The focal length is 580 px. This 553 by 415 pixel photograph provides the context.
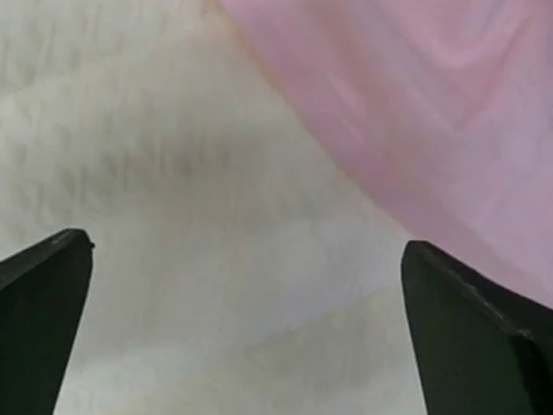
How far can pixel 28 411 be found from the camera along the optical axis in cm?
11.6

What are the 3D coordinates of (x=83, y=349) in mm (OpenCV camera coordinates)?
(-66, 48, 199)

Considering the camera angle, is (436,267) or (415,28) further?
(415,28)

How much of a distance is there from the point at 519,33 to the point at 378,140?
2.41 inches

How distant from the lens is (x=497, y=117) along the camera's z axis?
8.15 inches

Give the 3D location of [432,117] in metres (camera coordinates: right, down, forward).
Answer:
(0.054, -0.031, 0.203)

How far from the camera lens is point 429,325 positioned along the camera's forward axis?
0.127 m

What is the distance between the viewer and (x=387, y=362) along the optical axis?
0.226 meters

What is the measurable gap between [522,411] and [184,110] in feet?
0.463

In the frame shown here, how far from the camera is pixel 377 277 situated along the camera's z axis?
0.217 meters

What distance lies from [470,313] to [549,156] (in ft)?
0.448

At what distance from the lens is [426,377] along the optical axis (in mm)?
129

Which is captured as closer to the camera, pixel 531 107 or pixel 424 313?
pixel 424 313

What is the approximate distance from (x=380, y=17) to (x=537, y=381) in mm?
146

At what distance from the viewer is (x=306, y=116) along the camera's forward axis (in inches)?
7.93

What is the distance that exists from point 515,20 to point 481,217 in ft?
0.233

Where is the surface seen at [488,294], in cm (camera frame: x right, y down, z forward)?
(3.7, 1.5, 10.4)

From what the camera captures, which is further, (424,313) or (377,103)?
(377,103)

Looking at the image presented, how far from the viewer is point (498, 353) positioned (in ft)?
0.292

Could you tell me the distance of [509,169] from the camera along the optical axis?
0.700 ft
